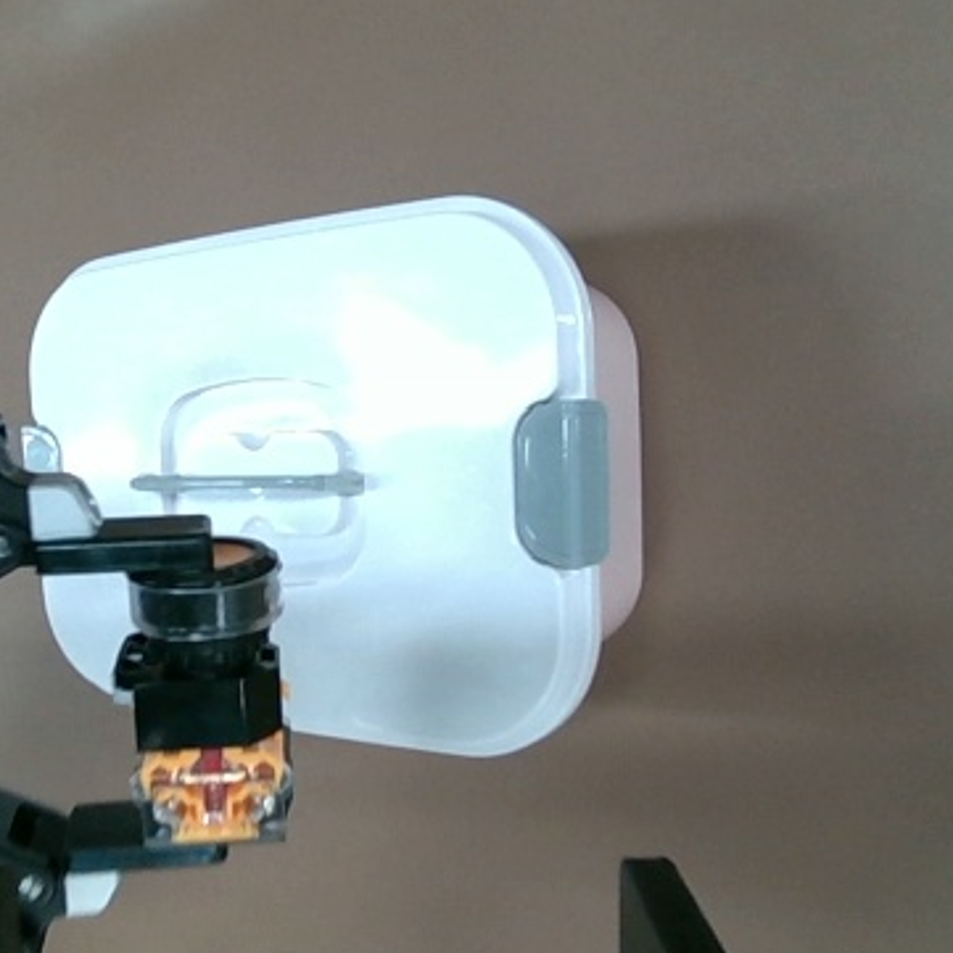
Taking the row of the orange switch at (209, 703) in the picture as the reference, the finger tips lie below it.
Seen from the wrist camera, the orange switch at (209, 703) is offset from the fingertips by 2.6 centimeters left.
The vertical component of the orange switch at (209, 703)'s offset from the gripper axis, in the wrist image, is 1.3 centimeters up.
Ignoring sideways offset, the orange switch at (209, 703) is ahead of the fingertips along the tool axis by 5.4 centimeters.
